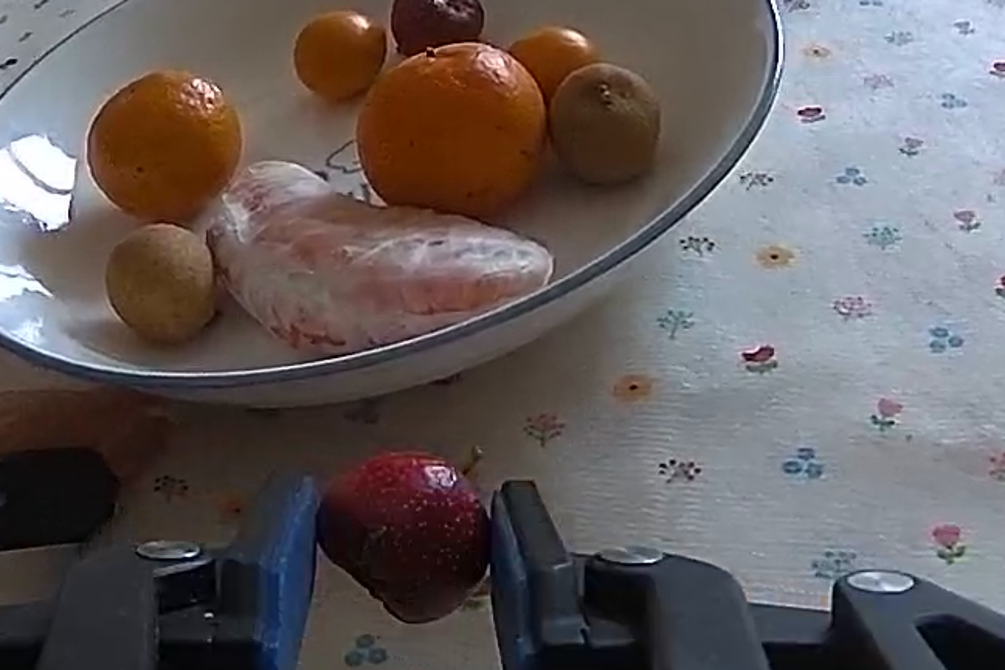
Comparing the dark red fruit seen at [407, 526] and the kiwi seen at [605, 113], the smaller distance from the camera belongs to the dark red fruit.
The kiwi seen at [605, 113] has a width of 25 millimetres.
